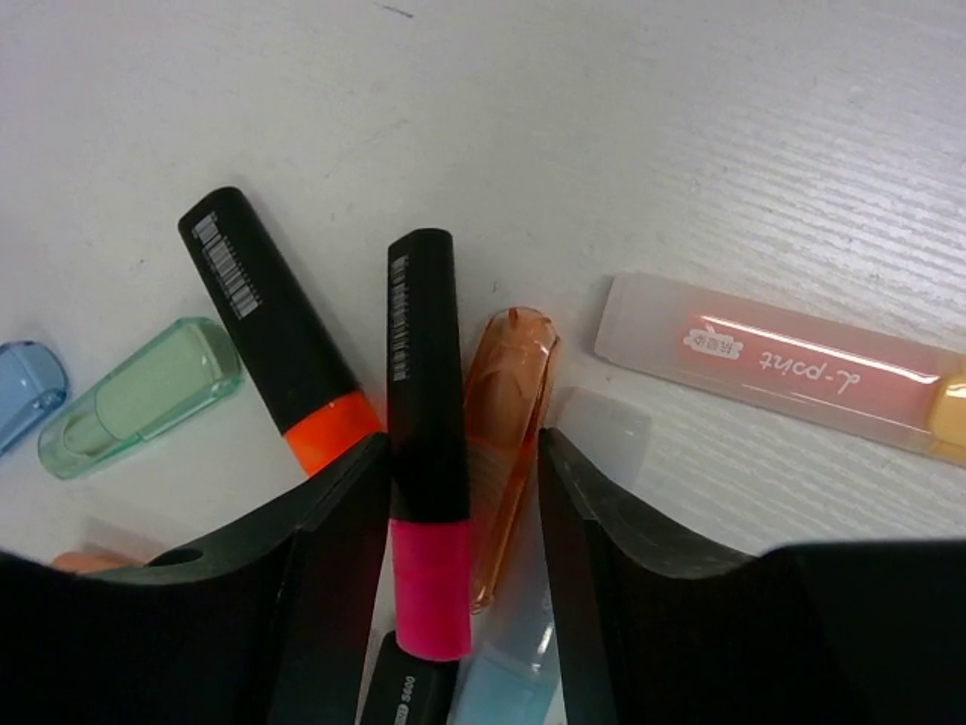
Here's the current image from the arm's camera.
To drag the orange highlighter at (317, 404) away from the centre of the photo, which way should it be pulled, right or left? left
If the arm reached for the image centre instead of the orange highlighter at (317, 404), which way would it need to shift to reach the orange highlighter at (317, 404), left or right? left
